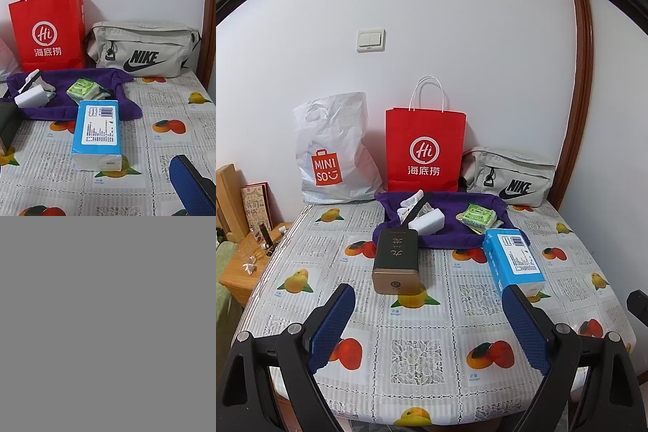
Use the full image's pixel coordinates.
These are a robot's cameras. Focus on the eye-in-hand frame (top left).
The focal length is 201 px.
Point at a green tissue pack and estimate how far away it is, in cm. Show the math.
Location: (81, 88)
Opposite edges: (67, 93), (102, 87)
Size in the image = √((102 − 67)² + (93 − 87)²) = 36 px
Real size ≈ 9.5 cm
Depth = focal length × real size / size in the image = 201 × 9.5 / 36 = 53.0 cm
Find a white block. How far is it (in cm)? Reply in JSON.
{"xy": [32, 98], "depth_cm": 50.2}
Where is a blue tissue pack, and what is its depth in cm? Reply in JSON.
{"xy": [97, 133], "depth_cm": 37.6}
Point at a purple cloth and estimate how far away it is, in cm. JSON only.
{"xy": [97, 75], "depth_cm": 65.2}
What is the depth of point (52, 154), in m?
0.414
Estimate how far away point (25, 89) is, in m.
0.540
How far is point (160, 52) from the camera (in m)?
0.605
